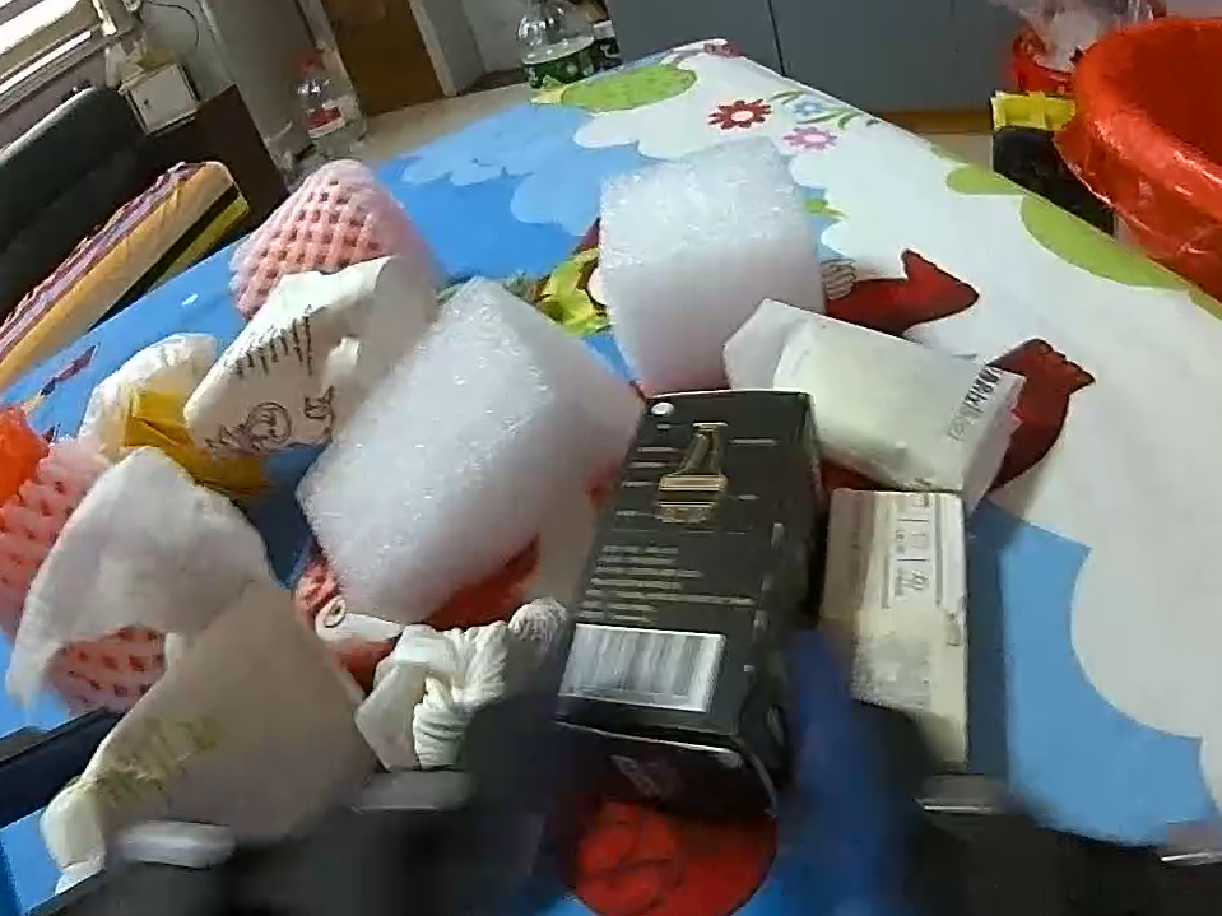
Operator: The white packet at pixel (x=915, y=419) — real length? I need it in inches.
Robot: Approximately 2.9 in.
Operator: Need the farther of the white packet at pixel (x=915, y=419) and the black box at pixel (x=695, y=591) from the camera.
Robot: The white packet.
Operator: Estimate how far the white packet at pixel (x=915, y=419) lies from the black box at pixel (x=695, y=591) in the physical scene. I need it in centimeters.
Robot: Approximately 7.4 cm.
